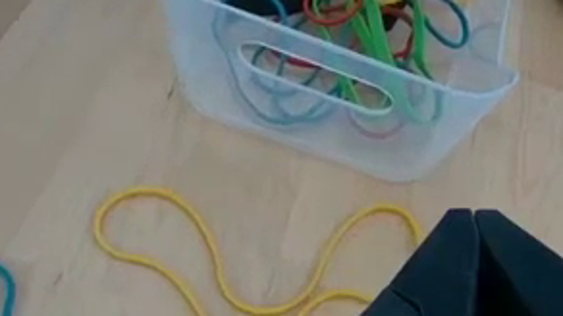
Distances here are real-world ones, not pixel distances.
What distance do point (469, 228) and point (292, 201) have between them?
17.6 centimetres

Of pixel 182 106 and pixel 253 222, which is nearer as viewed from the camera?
pixel 253 222

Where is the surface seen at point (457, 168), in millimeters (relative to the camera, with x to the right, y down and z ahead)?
(83, 5, 285)

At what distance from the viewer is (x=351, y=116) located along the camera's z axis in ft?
0.802

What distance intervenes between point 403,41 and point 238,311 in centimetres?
15.2

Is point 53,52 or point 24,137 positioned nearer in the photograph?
point 24,137

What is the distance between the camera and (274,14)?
29.3 cm

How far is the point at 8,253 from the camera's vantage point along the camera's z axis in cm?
24.5

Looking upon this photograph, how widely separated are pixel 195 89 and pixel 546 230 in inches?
6.64

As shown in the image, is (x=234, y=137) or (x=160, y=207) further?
(x=234, y=137)

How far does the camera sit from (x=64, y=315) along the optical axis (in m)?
0.237

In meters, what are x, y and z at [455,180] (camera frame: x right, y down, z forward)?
(0.081, 0.010, 0.282)

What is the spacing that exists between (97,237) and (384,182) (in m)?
0.118

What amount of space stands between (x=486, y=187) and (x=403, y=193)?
1.62 inches

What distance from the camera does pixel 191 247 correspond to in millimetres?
253

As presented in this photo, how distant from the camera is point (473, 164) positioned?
0.287 m

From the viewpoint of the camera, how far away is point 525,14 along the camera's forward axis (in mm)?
343

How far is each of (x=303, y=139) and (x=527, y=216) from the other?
10.9 cm

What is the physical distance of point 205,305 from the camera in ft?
0.795

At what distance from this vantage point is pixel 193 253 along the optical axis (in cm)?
25.2

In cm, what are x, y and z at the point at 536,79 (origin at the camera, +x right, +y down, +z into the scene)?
(13.8, -4.2, 31.8)
